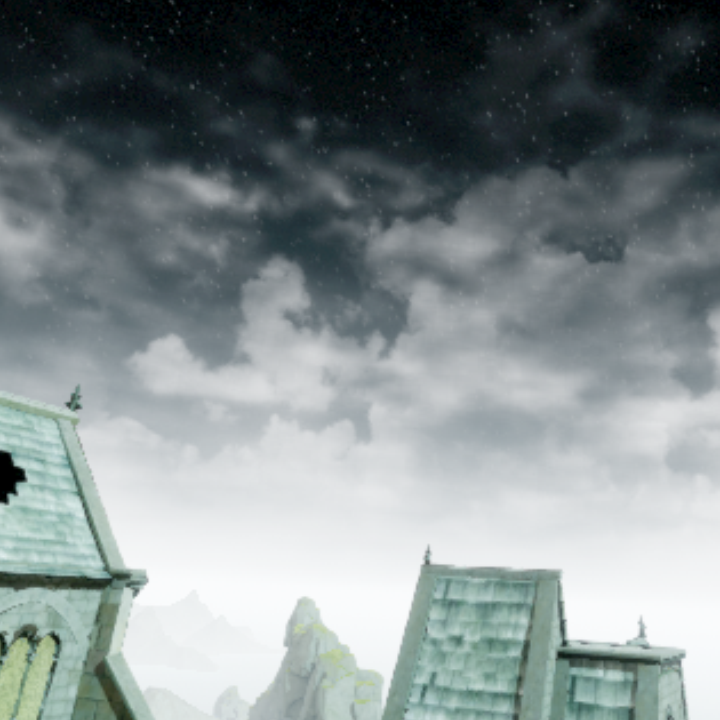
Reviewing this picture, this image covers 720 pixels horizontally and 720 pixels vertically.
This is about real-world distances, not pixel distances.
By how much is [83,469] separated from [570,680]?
1959cm

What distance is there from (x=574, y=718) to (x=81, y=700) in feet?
52.7

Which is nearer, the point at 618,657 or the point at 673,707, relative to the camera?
the point at 618,657

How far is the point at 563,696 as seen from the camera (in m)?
26.2

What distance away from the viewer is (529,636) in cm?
2674

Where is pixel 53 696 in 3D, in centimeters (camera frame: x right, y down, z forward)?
(-903, 1006, 2699)

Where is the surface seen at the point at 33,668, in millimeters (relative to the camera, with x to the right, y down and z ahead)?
(-10480, 9961, 29190)

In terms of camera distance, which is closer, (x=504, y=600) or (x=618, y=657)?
(x=618, y=657)

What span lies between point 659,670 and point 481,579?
690 cm

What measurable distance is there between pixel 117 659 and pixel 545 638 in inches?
558

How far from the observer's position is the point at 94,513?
29.9 m

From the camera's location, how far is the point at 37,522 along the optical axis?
27.8 m

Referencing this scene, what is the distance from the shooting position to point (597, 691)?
85.0 ft

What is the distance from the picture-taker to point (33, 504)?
92.8 feet

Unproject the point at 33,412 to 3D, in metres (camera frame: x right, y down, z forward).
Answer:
(-12.05, 1.56, 31.50)

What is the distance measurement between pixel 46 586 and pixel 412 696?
41.0ft

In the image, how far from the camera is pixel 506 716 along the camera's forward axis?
2545 cm

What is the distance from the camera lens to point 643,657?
25445mm

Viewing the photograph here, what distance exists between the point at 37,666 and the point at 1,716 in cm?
186

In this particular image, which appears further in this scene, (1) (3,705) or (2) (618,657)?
(1) (3,705)

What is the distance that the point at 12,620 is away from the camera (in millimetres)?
25771
